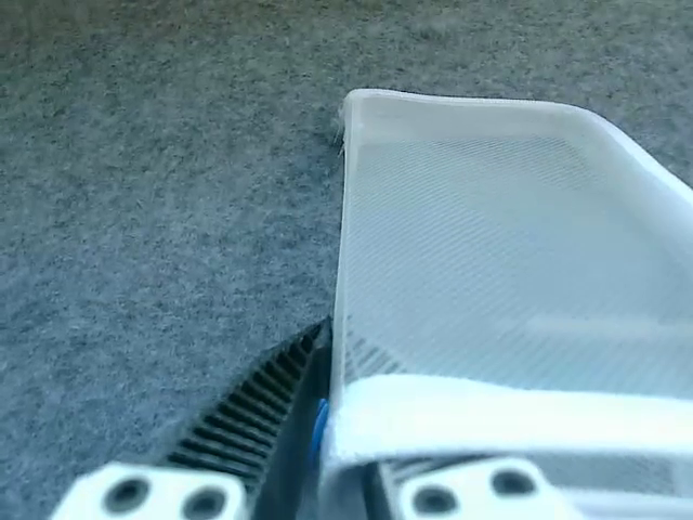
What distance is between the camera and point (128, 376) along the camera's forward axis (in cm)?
20.0

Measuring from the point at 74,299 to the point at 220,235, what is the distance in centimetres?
7.0

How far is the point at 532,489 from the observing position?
0.074 m

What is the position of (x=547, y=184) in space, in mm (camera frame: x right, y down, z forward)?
(97, -36, 238)

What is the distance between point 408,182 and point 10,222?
20.0 cm

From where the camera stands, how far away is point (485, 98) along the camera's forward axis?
0.288 m

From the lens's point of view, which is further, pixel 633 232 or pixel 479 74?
pixel 479 74

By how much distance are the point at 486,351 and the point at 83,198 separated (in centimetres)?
21.1

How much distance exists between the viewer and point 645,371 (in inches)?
7.50

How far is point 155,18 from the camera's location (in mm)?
334

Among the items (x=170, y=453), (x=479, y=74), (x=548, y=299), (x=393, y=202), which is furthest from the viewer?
(x=479, y=74)

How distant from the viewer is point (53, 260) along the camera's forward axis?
233 mm

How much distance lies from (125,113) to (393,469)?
27.4 cm

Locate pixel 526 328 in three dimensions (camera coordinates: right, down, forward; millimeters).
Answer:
(73, 28, 199)

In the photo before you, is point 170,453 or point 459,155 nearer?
point 170,453

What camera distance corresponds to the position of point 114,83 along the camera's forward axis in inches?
11.84

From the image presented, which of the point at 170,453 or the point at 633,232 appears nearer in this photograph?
the point at 170,453

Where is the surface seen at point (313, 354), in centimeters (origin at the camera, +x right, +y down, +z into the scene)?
(-0.8, 2.3, 12.1)

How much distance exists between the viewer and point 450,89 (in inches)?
11.48

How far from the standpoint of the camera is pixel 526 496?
73 millimetres

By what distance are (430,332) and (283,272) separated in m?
0.073

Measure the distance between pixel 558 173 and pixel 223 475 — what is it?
0.216 m

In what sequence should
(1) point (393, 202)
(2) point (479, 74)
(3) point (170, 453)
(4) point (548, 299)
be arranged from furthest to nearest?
(2) point (479, 74) → (1) point (393, 202) → (4) point (548, 299) → (3) point (170, 453)
